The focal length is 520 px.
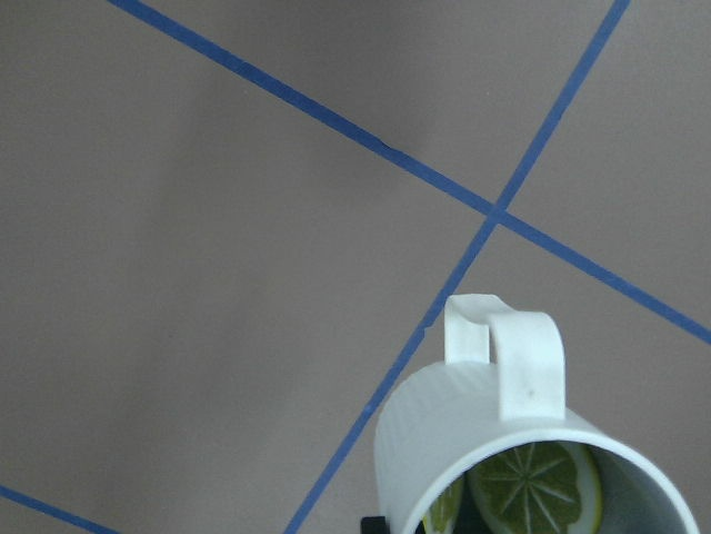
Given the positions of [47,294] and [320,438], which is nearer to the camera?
[47,294]

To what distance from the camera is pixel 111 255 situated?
376mm

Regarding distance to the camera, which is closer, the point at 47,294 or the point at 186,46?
the point at 186,46

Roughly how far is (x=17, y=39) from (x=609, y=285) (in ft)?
1.486

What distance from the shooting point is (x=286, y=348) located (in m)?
0.403

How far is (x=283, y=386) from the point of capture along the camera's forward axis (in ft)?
1.350

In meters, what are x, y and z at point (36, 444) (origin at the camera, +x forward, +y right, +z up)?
(0.415, -0.258, -0.140)

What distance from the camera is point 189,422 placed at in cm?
41.6

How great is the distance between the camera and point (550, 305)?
0.403 metres

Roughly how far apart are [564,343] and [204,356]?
0.933ft

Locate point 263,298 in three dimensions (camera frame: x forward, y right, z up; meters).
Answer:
(0.391, -0.070, -0.022)

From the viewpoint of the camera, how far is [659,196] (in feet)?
1.259

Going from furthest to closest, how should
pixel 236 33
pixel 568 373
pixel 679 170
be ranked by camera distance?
pixel 568 373 > pixel 679 170 > pixel 236 33

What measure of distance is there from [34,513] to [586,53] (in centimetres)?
55.8

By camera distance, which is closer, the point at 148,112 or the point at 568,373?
the point at 148,112

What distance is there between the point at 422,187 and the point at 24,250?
0.291 meters

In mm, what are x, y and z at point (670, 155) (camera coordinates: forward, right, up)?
(376, 229, 84)

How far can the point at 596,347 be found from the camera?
0.415 metres

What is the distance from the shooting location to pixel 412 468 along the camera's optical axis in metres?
0.145

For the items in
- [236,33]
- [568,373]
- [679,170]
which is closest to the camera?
[236,33]

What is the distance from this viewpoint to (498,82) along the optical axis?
356 millimetres

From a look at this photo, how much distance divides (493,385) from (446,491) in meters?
0.048

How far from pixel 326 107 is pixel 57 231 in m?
0.212
